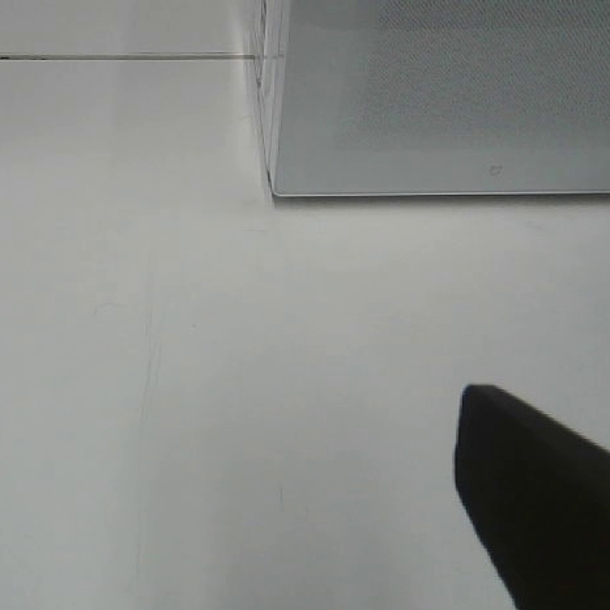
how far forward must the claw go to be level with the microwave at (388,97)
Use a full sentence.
Moving straight along its axis, the tool tip reaches the level of the microwave at (388,97) after 384 mm.
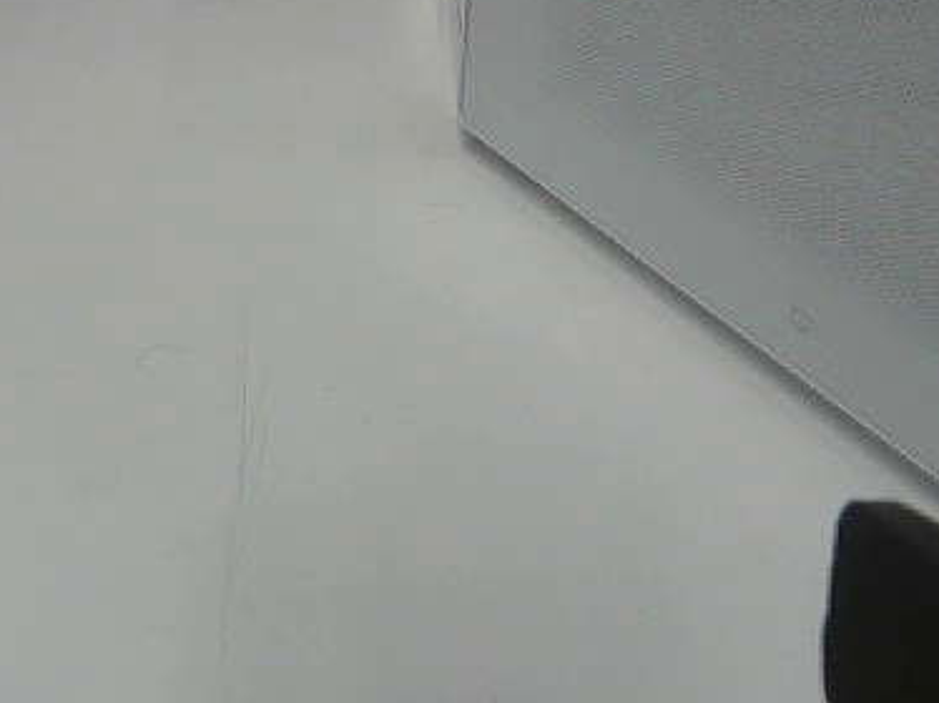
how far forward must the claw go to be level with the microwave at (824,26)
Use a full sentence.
Moving straight along its axis, the tool tip reaches the level of the microwave at (824,26) after 277 mm.
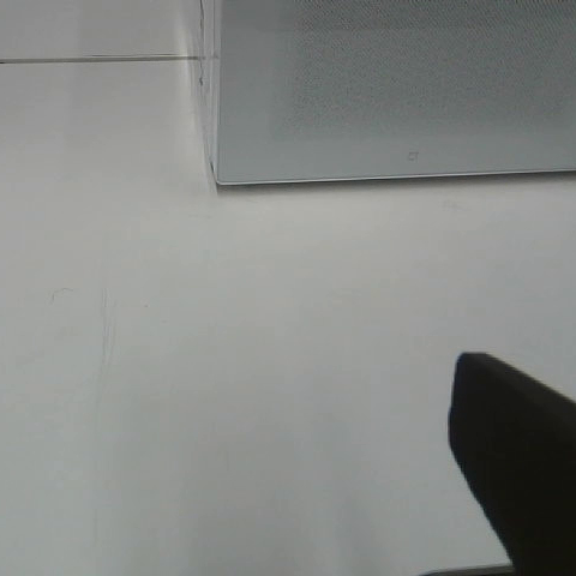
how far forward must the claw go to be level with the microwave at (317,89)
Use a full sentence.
Moving straight along its axis, the tool tip reaches the level of the microwave at (317,89) after 387 mm.
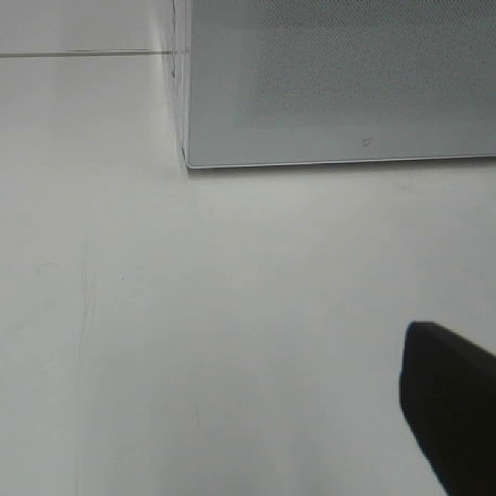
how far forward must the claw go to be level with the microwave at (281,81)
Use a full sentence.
Moving straight along its axis, the tool tip reaches the level of the microwave at (281,81) after 388 mm.
